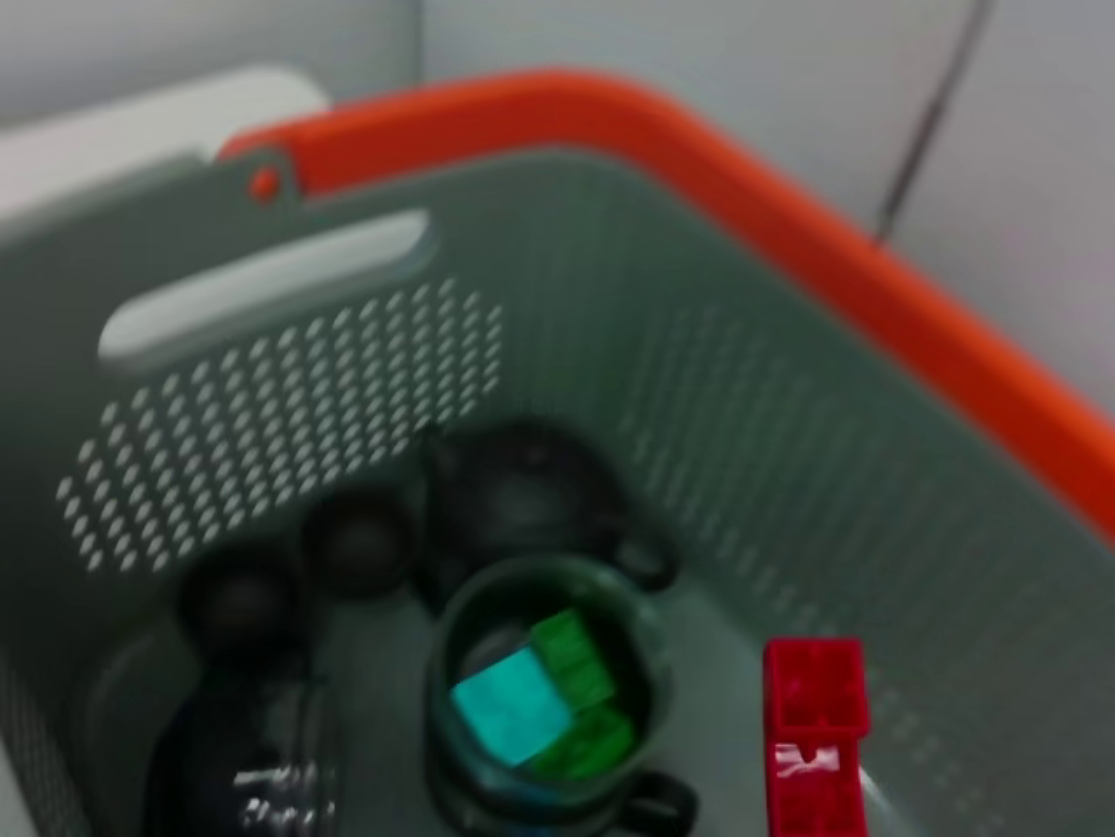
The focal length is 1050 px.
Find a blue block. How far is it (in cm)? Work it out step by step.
Location: (513, 707)
Opposite edges: (488, 668), (541, 751)
Size in the image = √((541 − 488)² + (751 − 668)²) = 98 px
True size ≈ 3.1 cm
Depth = focal length × true size / size in the image = 1050 × 3.1 / 98 = 33.2 cm
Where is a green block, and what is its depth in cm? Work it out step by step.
Location: (560, 637)
Opposite edges: (549, 619), (595, 705)
Size in the image = √((595 − 549)² + (705 − 619)²) = 98 px
True size ≈ 3.2 cm
Depth = focal length × true size / size in the image = 1050 × 3.2 / 98 = 34.3 cm
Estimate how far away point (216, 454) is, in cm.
37.1
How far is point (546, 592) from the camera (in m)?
0.359
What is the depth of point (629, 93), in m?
0.344
